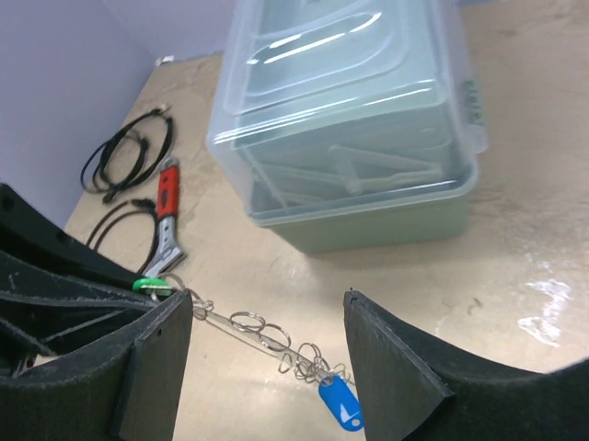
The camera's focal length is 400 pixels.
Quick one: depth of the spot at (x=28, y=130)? 69.2 cm
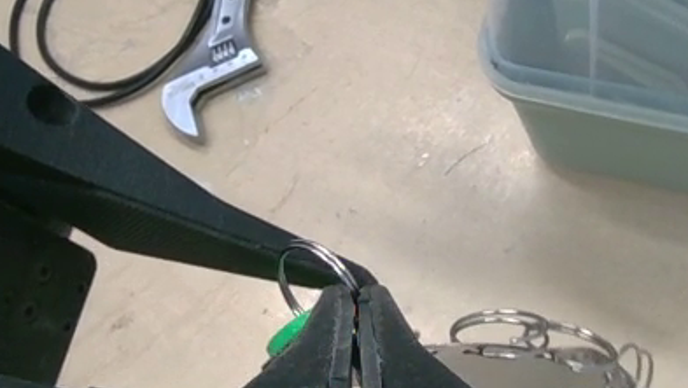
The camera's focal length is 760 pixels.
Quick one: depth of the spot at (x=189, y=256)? 17.4 cm
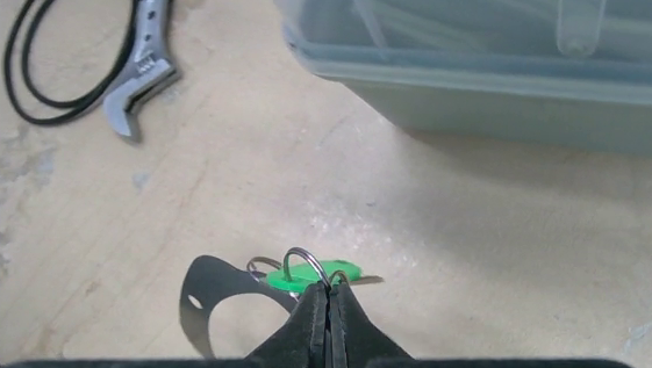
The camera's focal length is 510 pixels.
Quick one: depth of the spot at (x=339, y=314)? 10.9 cm
